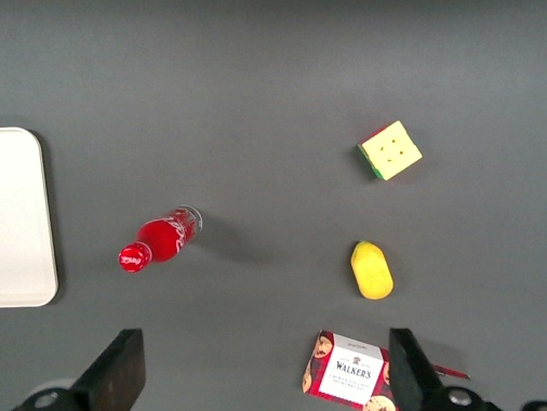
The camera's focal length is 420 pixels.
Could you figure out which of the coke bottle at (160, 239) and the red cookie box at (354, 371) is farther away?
The red cookie box.
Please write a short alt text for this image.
Robot gripper above a grey surface with a few scattered items and a white tray.
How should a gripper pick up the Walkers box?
Grip it gently across its narrower sides so the carton isn't crushed.
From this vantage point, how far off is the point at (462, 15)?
0.545 m.
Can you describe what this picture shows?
A grey surface seen from above holds a red bottle, a cube with a yellow face, a yellow rounded object, a red cookie box and part of a white tray, with dark gripper fingers at the bottom edge.
